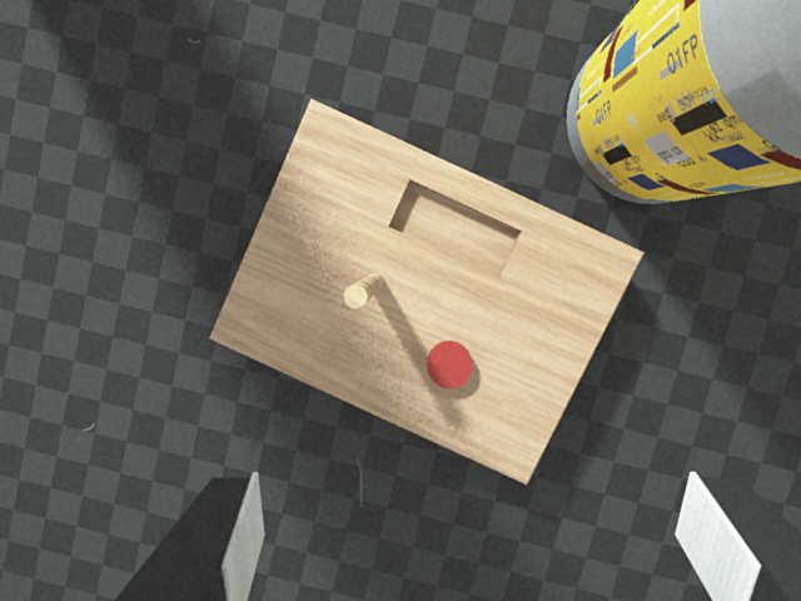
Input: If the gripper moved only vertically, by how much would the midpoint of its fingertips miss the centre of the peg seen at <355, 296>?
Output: 4.1 centimeters
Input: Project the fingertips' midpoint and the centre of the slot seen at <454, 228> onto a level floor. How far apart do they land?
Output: 4.9 centimeters
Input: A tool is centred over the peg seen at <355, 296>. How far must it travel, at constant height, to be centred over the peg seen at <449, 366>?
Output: 3.6 centimeters
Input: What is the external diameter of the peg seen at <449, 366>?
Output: 1.5 centimeters
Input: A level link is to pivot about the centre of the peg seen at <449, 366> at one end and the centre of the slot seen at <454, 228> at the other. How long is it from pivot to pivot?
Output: 4.4 centimeters
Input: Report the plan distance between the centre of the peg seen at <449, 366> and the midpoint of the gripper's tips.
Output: 0.5 centimeters
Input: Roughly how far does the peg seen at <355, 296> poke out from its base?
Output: 5.5 centimeters
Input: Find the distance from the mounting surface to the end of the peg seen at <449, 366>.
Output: 0.6 centimeters
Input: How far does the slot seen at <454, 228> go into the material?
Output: 0.6 centimeters
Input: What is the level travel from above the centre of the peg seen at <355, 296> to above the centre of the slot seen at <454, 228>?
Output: 3.1 centimeters
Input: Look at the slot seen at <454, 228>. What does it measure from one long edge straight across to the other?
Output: 1.7 centimeters
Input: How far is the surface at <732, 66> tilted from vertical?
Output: 0°
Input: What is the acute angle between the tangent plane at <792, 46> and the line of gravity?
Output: 28°
